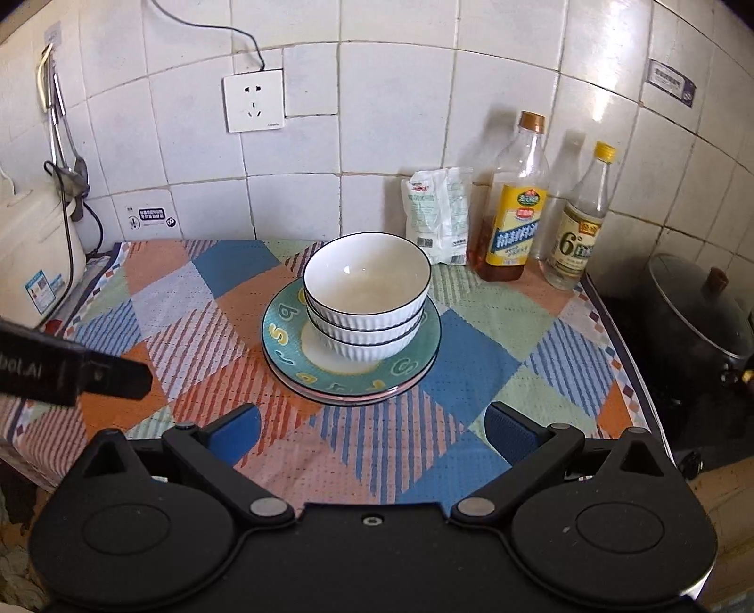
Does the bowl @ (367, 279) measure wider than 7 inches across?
no

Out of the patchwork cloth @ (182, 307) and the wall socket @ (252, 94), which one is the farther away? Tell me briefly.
The patchwork cloth is more distant.

